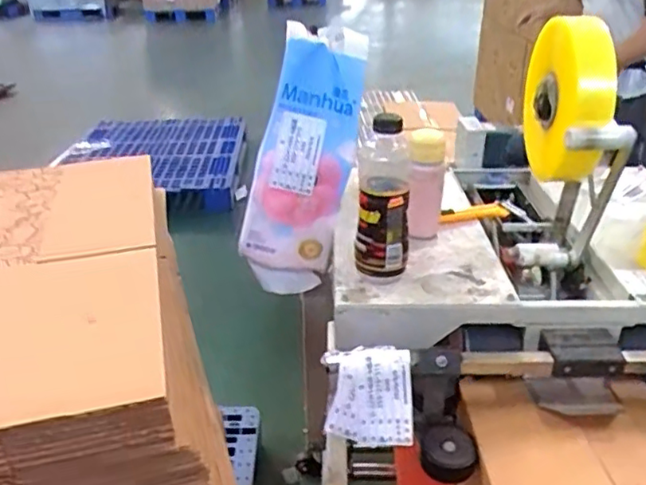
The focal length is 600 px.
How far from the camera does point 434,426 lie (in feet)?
2.802

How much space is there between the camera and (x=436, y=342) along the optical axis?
873mm

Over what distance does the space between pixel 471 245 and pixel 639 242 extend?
0.881ft

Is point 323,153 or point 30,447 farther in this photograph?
point 323,153

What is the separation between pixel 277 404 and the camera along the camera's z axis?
202.9 centimetres

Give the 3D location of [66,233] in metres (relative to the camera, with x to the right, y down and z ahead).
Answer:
(-0.316, -0.011, 0.737)

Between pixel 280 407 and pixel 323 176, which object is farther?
pixel 280 407

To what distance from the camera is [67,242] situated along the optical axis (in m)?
0.720

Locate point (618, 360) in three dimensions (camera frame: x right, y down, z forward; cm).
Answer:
(40.1, 16.0, 81.3)

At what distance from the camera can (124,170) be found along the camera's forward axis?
0.929 m

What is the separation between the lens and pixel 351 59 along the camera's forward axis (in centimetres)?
100.2

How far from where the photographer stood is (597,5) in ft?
7.492

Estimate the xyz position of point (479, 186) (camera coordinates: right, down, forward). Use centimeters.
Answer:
(34.0, -12.2, 130.3)

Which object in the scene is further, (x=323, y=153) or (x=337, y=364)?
(x=323, y=153)

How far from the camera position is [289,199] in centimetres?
101.4

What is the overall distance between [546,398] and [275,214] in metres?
0.518

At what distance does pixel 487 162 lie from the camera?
1.316 m

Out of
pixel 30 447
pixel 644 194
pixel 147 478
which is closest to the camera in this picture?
pixel 30 447

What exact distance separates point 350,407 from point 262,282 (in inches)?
14.79

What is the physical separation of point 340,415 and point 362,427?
0.107ft

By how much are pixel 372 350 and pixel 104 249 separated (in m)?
0.378

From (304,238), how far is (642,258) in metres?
0.539

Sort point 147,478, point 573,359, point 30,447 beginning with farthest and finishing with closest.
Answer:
point 573,359 → point 147,478 → point 30,447
